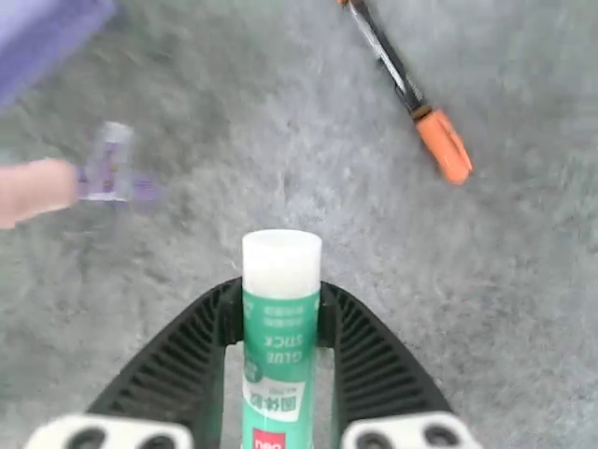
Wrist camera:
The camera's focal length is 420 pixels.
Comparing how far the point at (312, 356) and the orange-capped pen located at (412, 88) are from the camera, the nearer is the point at (312, 356).
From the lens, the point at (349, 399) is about 3.4 in away.
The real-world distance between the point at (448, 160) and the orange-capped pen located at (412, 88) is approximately 1.7 in.
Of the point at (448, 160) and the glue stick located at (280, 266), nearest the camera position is the glue stick located at (280, 266).
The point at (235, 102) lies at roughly 9.3 in from the camera.
